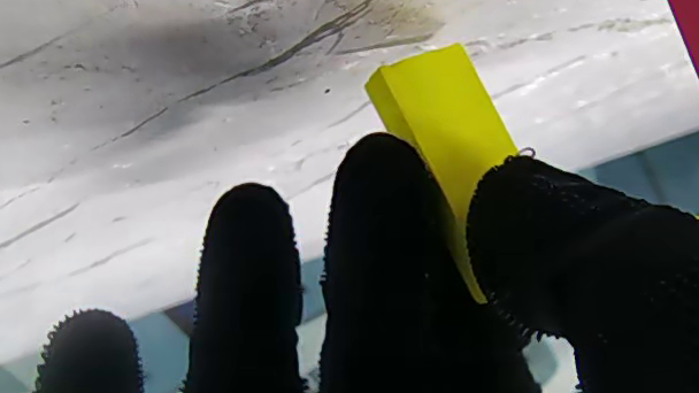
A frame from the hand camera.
estimated depth of point (x=299, y=97) - 4.9 in
estimated depth of point (x=596, y=216) - 3.0 in
estimated depth of point (x=554, y=187) - 3.3 in
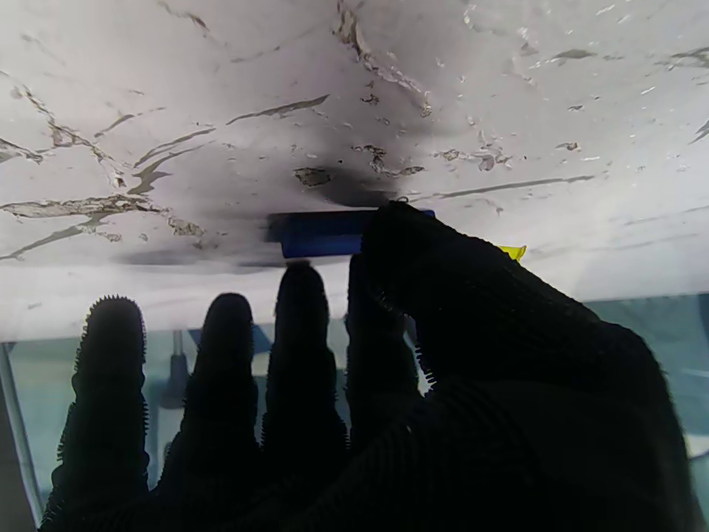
estimated depth of point (x=526, y=171) - 4.1 in
estimated depth of point (x=221, y=173) - 3.2 in
estimated depth of point (x=406, y=128) - 3.0 in
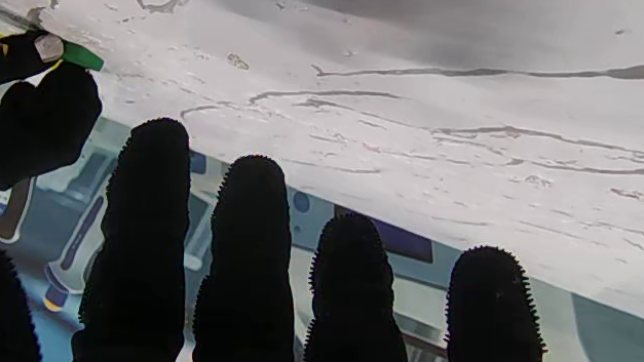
estimated depth of point (x=574, y=325) - 26.5 in
estimated depth of point (x=51, y=204) - 32.6 in
estimated depth of point (x=143, y=34) - 8.2 in
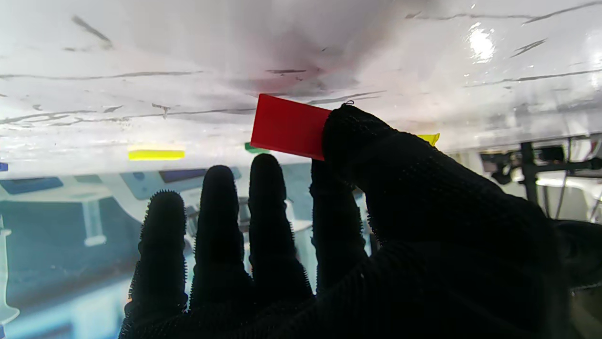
estimated depth of point (x=191, y=189) - 27.2 in
estimated depth of point (x=374, y=262) - 2.1 in
estimated depth of point (x=443, y=43) - 2.9 in
